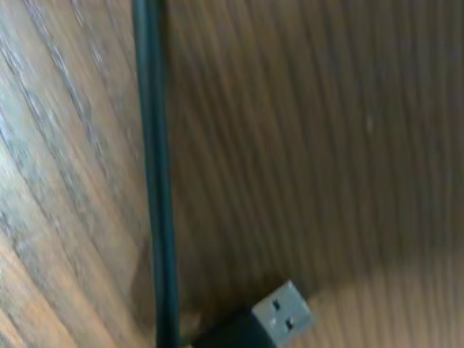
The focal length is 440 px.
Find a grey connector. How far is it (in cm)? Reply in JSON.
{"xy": [280, 310], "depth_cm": 11.5}
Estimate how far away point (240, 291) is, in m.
0.113
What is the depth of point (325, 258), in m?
0.113
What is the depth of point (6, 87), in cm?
8.0
